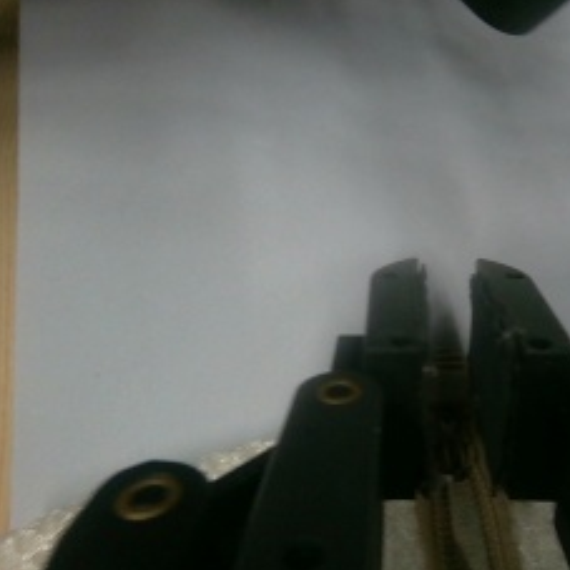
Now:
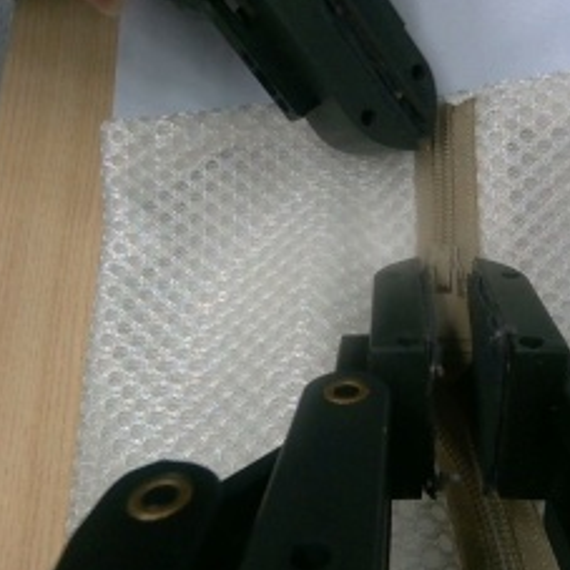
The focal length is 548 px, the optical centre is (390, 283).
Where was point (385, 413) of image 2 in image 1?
on the gripper
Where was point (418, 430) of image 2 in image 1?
on the gripper
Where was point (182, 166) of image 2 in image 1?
hidden
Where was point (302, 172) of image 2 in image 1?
hidden
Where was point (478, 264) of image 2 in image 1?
on the gripper
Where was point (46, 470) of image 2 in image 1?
out of view
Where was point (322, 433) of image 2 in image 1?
on the gripper
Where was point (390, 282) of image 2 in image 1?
on the gripper
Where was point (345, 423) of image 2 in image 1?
on the gripper
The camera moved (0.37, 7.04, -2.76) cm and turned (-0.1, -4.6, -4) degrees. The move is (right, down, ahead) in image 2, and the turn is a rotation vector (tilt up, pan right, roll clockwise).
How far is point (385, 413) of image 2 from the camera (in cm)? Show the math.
In image 1: it moves with the camera, so can't triangulate
Estimated depth ≈ 6.5 cm
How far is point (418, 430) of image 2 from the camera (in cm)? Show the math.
In image 1: it moves with the camera, so can't triangulate
Estimated depth ≈ 7.3 cm
